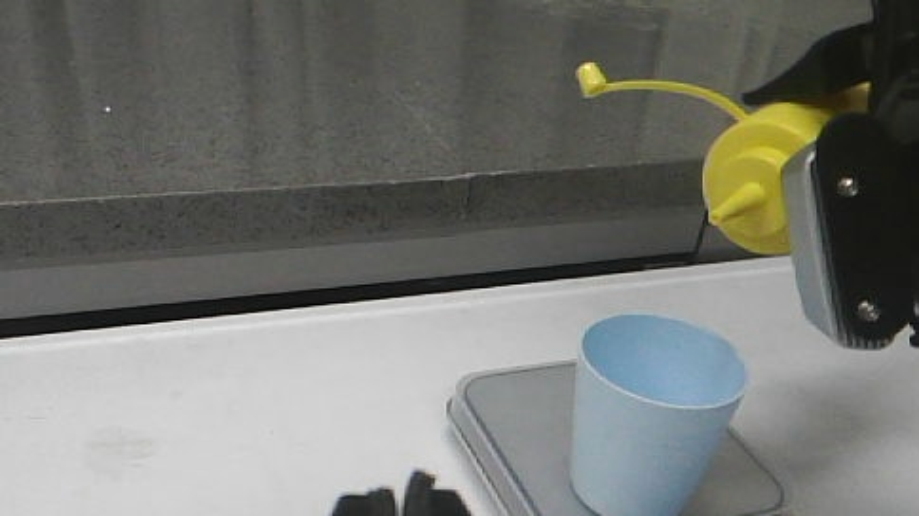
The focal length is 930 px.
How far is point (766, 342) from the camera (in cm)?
67.5
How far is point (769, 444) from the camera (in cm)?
57.4
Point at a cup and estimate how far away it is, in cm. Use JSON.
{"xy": [657, 378], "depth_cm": 46.5}
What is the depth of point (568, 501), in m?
0.46
